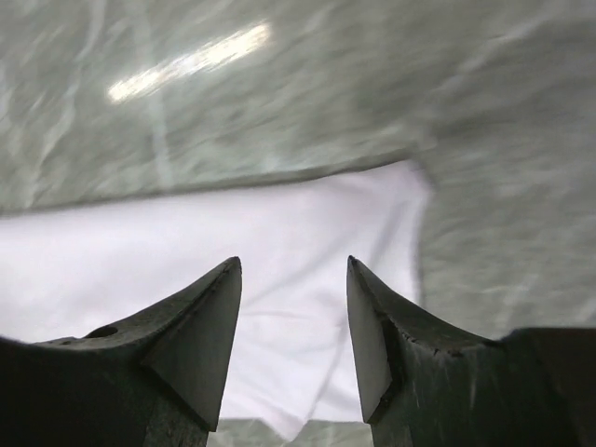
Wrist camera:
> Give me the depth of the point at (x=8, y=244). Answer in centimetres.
Estimated at 28.2 centimetres.
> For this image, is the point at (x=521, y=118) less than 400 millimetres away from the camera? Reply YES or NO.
YES
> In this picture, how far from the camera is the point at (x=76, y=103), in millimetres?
I'd say 218 millimetres.
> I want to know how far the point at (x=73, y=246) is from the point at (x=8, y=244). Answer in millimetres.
My estimate is 58 millimetres.
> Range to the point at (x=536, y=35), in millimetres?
Approximately 167 millimetres.
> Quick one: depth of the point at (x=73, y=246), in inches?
10.7 inches or so.
